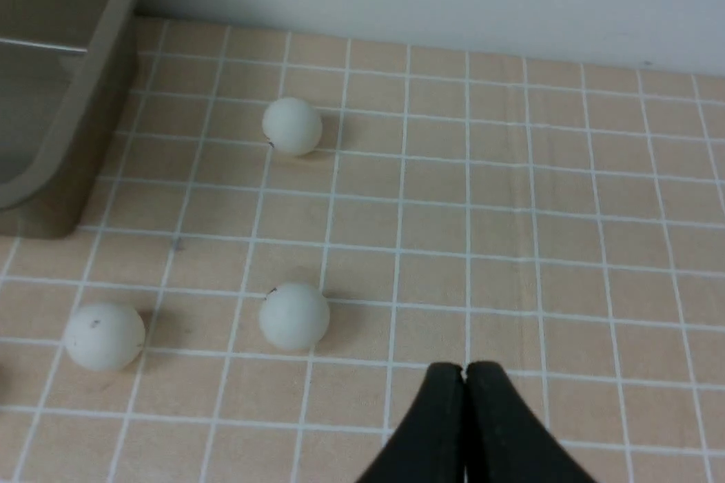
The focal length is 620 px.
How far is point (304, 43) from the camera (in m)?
0.507
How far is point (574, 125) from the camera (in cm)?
49.2
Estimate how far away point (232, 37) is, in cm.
50.2
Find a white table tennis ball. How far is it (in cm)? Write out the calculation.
Location: (290, 120)
Edges: (262, 126), (321, 126)
Size in pixels = 321 - 262 = 59 px
Actual size: about 4.0 cm
Depth = focal length * actual size / size in pixels = 620 * 4.0 / 59 = 42.0 cm
